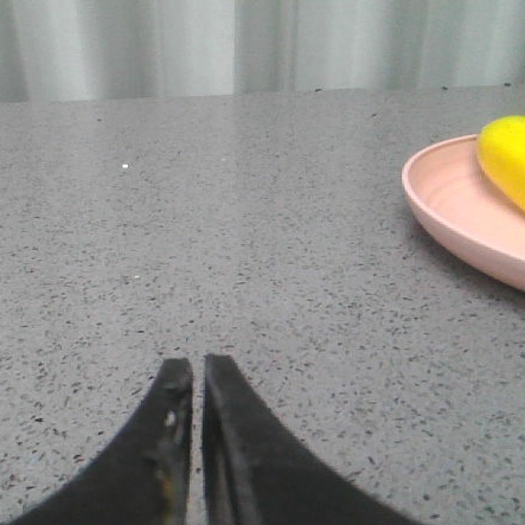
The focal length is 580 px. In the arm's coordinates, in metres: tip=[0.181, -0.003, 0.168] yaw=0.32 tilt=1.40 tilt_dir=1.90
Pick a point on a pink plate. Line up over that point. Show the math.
Pink plate: at (460, 213)
Going straight down, the gripper lands: below the picture
Gap right in the picture ~ 0.146 m
Gap up in the picture ~ 0.202 m
Picture right, in the arm's axes = (cos(yaw), sin(yaw)) = (cos(0.32), sin(0.32)) = (0.949, 0.315)
Picture up, in the arm's axes = (-sin(yaw), cos(yaw)) = (-0.315, 0.949)
Move = gap right * picture right + gap up * picture up = 0.146 * (0.949, 0.315) + 0.202 * (-0.315, 0.949) = (0.075, 0.238) m
New position = tip + move = (0.181, -0.003) + (0.075, 0.238) = (0.256, 0.235) m
Distance to move = sqrt(0.075**2 + 0.238**2) = 0.250 m
Lined up before the move (within 0.02 m)? 0.250 >= 0.02, so no
